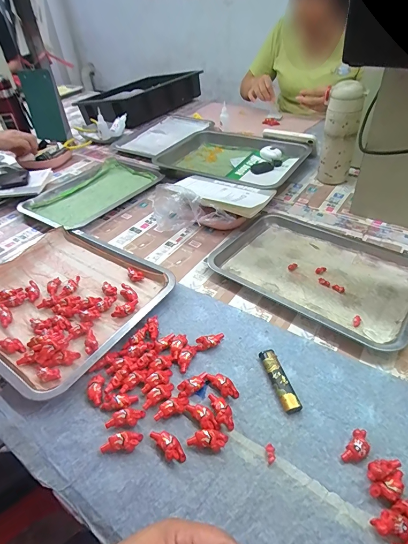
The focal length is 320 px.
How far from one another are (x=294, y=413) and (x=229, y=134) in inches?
32.33

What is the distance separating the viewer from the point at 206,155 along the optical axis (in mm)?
918

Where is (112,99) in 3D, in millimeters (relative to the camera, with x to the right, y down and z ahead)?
(-323, -610, 1134)

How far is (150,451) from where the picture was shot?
34.1cm

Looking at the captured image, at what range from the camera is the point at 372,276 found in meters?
0.512

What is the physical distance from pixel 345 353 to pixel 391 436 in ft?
0.344

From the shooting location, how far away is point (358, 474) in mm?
313

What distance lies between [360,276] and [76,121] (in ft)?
4.391

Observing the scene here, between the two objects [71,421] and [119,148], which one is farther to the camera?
[119,148]

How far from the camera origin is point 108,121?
105.1 centimetres

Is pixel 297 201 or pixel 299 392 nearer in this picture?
pixel 299 392

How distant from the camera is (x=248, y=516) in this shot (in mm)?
294

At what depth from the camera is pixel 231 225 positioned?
61.8cm

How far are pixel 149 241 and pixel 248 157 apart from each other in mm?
391

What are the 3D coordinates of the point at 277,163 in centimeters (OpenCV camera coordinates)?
(18.7, -27.7, 81.4)

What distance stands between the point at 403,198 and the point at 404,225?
0.174ft

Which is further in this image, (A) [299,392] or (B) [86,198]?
(B) [86,198]

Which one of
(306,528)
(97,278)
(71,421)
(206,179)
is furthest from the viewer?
(206,179)

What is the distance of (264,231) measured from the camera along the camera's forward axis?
0.626m

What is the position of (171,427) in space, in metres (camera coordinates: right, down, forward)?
(-0.037, 0.174, 0.360)

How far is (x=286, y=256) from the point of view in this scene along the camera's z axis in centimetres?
56.4

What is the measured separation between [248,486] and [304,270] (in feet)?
1.092

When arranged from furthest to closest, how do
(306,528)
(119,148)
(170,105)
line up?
(170,105), (119,148), (306,528)
